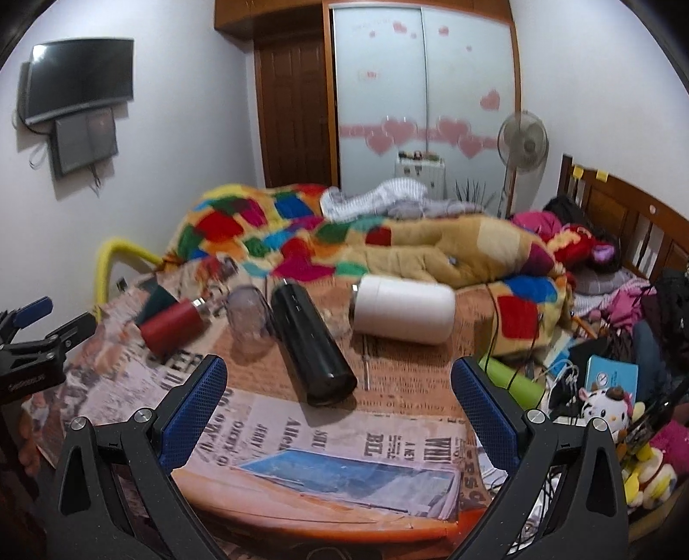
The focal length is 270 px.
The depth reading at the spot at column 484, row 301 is 54.9cm.
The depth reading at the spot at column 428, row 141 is 185.1cm.
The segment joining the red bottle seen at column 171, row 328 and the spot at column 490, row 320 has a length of 61.1cm.
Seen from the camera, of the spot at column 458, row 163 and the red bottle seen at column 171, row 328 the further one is the spot at column 458, row 163.
